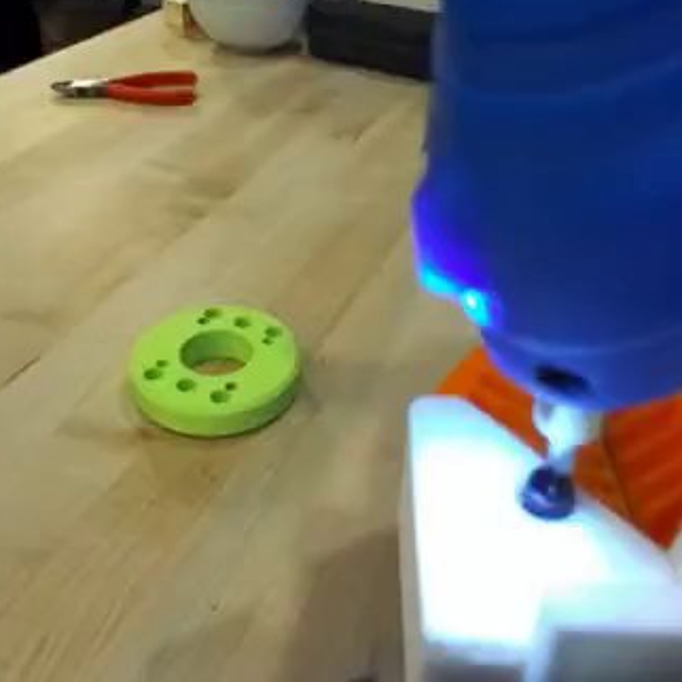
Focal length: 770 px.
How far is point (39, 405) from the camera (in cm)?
39.4
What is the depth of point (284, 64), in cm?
82.7
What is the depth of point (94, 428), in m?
0.383
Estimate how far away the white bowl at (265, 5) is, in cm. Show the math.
Real size ≈ 12.4 cm
Edge pixels: (189, 5), (308, 5)
Apparent size = 308 − 189 = 119 px
Distance = focal length × real size / apparent size = 770 × 12.4 / 119 = 80.2 cm
